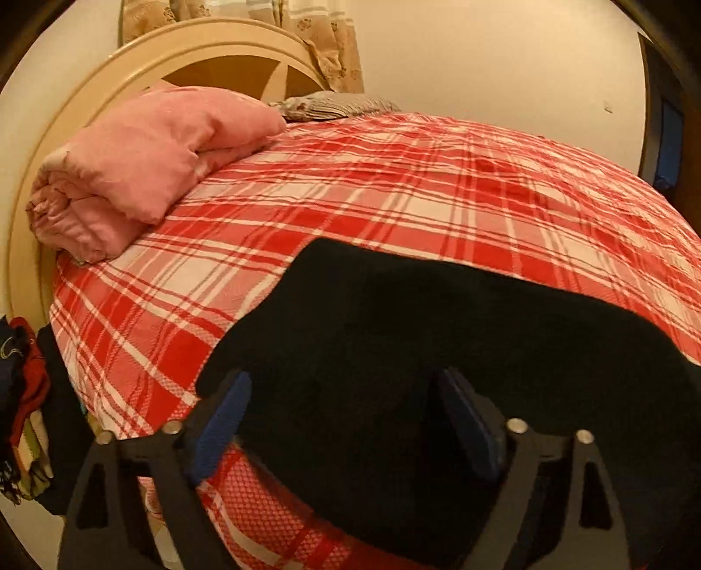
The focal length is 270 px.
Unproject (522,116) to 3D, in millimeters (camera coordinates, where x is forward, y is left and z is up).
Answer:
(1285, -1320, 1337)

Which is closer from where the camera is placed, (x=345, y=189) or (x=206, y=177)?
(x=345, y=189)

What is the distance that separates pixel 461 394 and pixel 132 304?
26.9 centimetres

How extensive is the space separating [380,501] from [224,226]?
0.273 metres

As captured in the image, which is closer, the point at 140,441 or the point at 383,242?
the point at 140,441

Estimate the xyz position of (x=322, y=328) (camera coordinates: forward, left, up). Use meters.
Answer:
(0.129, 0.010, -0.014)

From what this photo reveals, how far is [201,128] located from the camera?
32.6 cm

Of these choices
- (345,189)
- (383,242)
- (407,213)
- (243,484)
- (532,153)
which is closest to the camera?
(243,484)

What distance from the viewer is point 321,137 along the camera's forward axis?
0.537m

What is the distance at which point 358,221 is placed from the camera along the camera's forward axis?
0.237 meters

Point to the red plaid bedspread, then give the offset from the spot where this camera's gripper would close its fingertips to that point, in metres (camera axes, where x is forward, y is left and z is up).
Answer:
(394, 197), offset (0.138, -0.056, 0.143)

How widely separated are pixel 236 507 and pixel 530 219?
340 millimetres

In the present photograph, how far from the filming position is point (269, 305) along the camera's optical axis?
14.2cm

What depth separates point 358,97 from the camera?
99.1cm

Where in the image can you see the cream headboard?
(210, 48)

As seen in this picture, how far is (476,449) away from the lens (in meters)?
0.066

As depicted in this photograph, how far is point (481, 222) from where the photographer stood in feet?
0.731

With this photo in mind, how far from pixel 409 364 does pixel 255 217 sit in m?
0.225

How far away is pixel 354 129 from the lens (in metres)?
0.606
